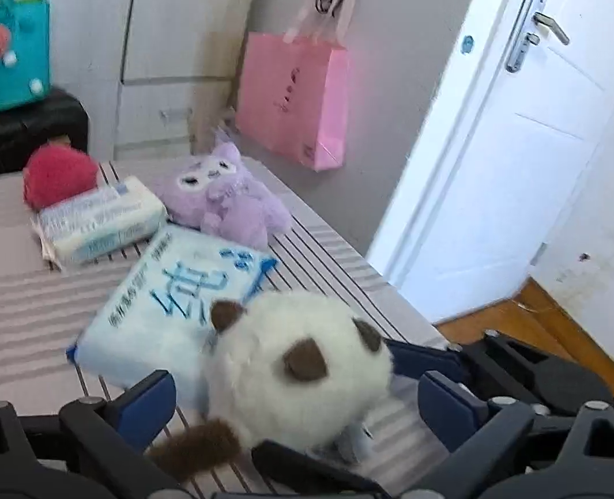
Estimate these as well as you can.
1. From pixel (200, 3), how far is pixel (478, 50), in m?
0.693 m.
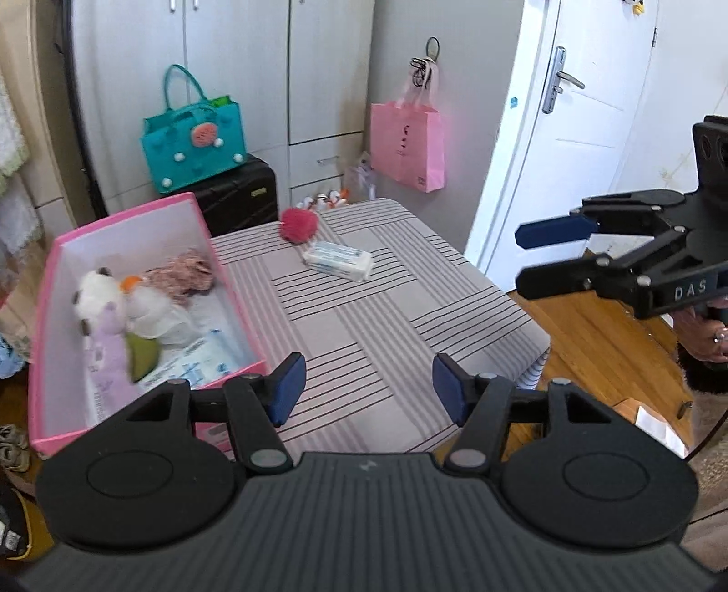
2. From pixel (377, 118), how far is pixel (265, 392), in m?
1.163 m.
